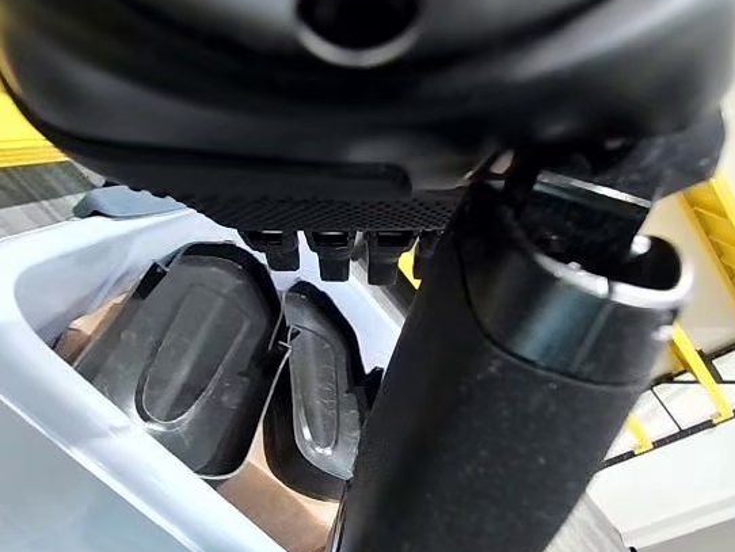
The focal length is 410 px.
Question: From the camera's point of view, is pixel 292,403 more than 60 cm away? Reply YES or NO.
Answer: NO.

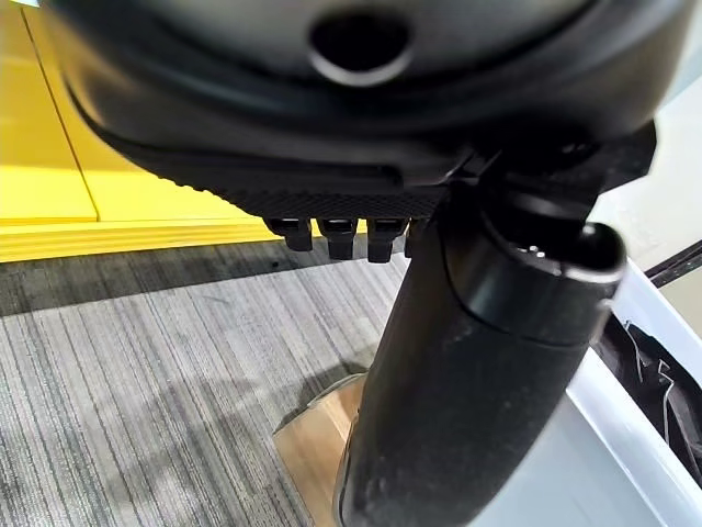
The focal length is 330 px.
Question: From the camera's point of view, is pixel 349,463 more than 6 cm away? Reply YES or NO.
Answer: YES.

